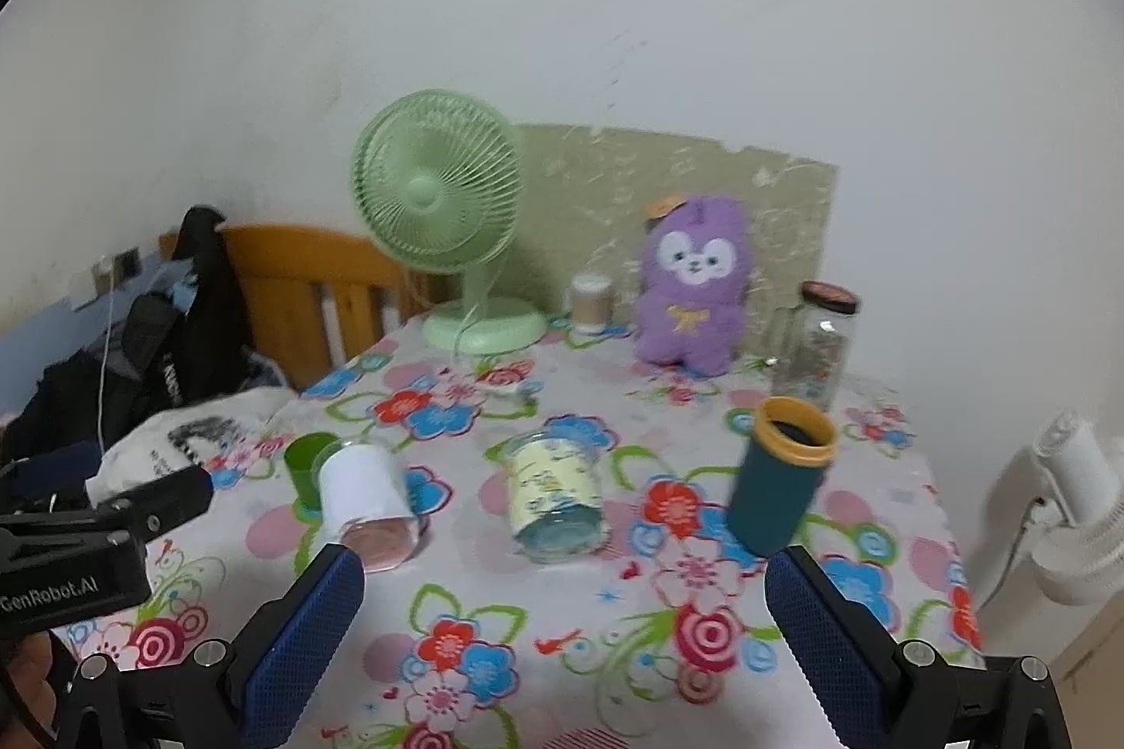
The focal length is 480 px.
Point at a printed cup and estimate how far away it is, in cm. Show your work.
Position in the image: (557, 504)
Edges: (509, 499), (601, 492)
Size in the image = √((601 − 509)² + (499 − 492)²) = 92 px
Actual size ≈ 6.1 cm
Depth = focal length × actual size ÷ size in the image = 480 × 6.1 ÷ 92 = 31.8 cm
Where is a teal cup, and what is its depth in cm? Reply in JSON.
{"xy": [780, 477], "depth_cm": 29.5}
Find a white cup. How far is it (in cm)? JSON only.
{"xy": [369, 508], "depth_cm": 28.6}
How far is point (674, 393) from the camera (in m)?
0.540
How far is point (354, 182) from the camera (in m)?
0.488
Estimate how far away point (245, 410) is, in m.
0.659
